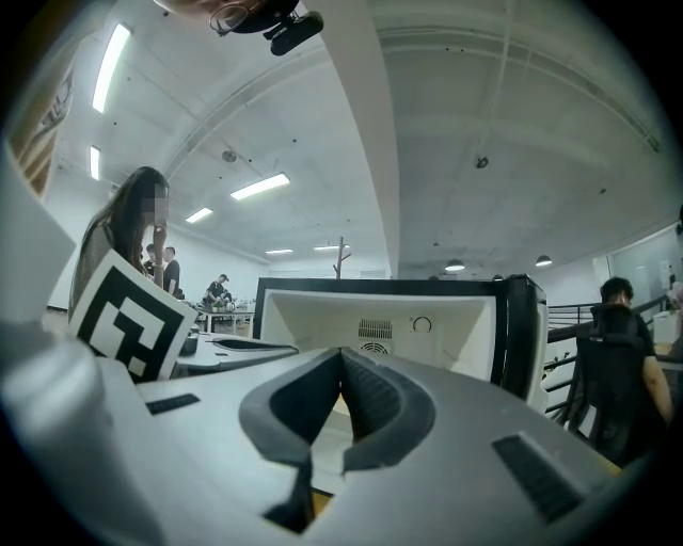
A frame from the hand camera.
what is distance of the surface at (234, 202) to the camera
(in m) 3.61 m
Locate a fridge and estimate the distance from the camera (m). (448, 320), 0.32 m
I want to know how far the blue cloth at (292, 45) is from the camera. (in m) not visible
